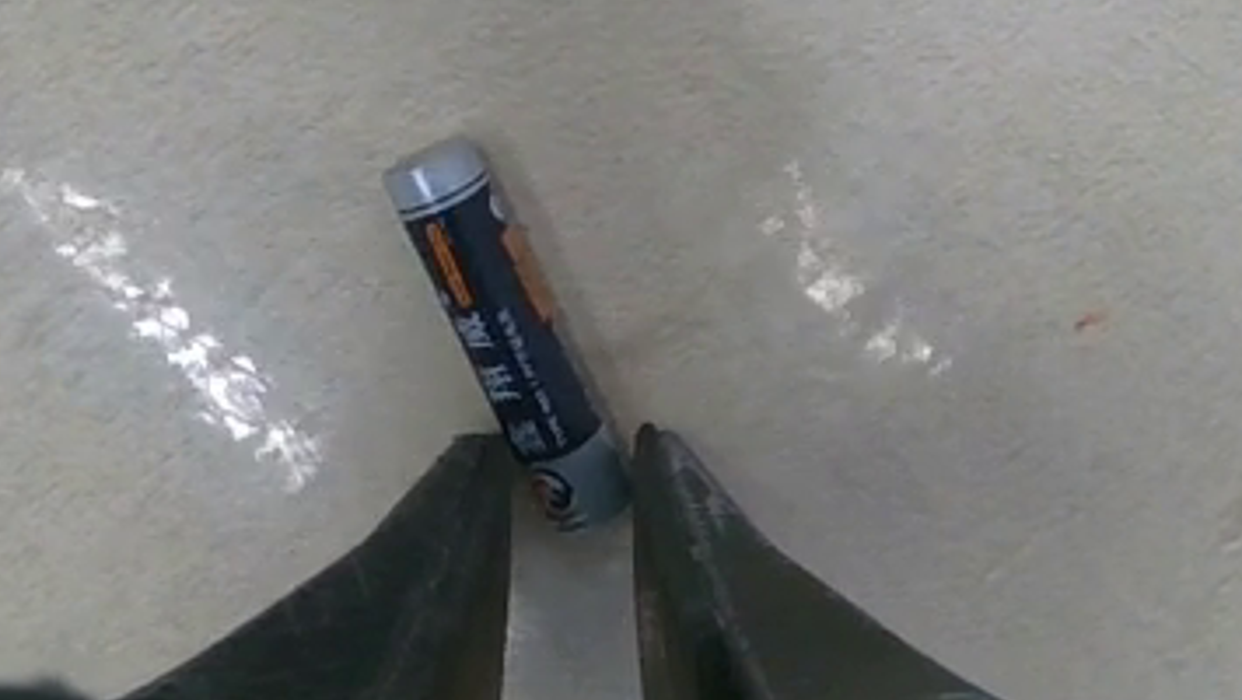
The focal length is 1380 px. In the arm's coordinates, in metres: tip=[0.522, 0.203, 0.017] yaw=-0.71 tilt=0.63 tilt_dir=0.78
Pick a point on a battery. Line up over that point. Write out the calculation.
Battery: pixel (481, 264)
Where the gripper would land: (560, 452)
Error right in the image ≈ -0.009 m
Error up in the image ≈ 0.023 m
Image right, in the arm's axes = (cos(yaw), sin(yaw)) = (cos(-0.71), sin(-0.71)) = (0.758, -0.652)
Image up, in the arm's axes = (-sin(yaw), cos(yaw)) = (0.652, 0.758)
Move = error right × image right + error up × image up = -0.009 × (0.758, -0.652) + 0.023 × (0.652, 0.758) = (0.008, 0.023) m
Target = tip + move = (0.522, 0.203) + (0.008, 0.023) = (0.530, 0.226) m
Length of the move = √(0.008² + 0.023²) = 0.024 m
Lined up to begin with (within 0.02 m)? 0.024 ≥ 0.02, so no
